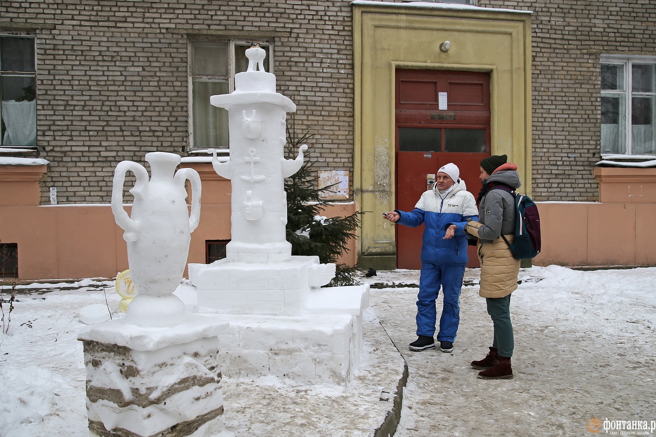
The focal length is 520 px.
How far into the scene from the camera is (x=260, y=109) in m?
4.05

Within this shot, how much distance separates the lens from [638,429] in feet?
9.96

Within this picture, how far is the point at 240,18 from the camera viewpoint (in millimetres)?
8044

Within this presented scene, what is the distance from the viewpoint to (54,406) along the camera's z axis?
2882 mm

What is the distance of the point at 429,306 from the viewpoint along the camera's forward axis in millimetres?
4512

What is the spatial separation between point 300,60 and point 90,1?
3.25 metres

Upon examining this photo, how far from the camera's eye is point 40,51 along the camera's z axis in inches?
300

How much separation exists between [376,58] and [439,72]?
115 cm

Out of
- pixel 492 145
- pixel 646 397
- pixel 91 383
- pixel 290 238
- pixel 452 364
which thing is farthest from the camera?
pixel 492 145

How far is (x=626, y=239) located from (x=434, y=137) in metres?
3.87

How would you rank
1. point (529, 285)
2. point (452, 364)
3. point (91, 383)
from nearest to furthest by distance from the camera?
1. point (91, 383)
2. point (452, 364)
3. point (529, 285)

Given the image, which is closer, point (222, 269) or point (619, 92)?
point (222, 269)

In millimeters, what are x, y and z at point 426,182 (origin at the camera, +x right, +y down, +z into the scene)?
(1643, -596, 8609)

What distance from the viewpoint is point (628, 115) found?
9.48 metres

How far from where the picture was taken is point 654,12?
9212 mm

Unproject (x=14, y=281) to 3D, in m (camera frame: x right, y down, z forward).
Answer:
(-4.50, 0.91, 7.40)

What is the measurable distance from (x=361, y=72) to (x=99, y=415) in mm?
6969

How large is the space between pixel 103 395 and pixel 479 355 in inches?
123

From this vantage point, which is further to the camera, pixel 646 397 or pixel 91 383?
pixel 646 397

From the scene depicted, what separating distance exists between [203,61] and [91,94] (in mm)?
1768

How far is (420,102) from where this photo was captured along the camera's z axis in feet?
28.5

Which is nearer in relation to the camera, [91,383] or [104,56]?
[91,383]

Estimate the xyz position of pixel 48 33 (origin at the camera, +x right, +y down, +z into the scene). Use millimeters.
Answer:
(-4152, -2746, 7627)
